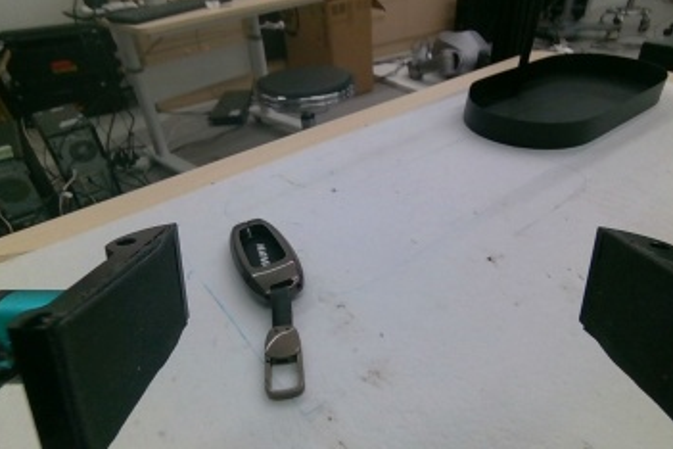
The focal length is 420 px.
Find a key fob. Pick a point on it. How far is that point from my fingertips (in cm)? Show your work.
Where the fingertips would meet: pixel (377, 246), depth ≈ 11.4 cm
Key fob: pixel (265, 261), depth ≈ 29.2 cm
Forward = object depth - fingertip depth = 29.2 - 11.4 = 17.8 cm
Right of the fingertips ≈ -6.3 cm
Down from the fingertips ≈ 2.3 cm
Distance = sqrt(forward^2 + right^2 + down^2) = sqrt(17.8^2 + (-6.3)^2 + 2.3^2) = 19.0 cm
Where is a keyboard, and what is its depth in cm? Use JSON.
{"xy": [139, 14], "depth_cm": 130.8}
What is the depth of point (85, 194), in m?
1.521
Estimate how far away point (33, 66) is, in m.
2.188
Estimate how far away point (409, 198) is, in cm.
37.2
